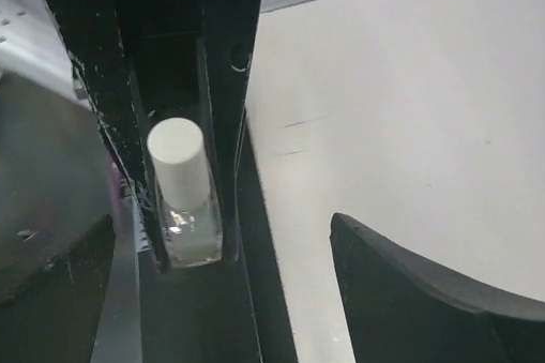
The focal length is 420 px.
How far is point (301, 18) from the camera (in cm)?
62.8
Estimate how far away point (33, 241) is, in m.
0.537
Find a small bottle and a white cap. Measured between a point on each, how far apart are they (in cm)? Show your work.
Small bottle: pixel (187, 208), depth ≈ 13.7 cm
White cap: pixel (176, 139), depth ≈ 11.9 cm
Gap in the image plane ≈ 2.1 cm
Depth gap = 13.7 − 11.9 = 1.8 cm
Total distance = √(gap in the image plane² + depth gap²) = √(2.1² + 1.8²) = 2.8 cm
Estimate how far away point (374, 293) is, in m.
0.107
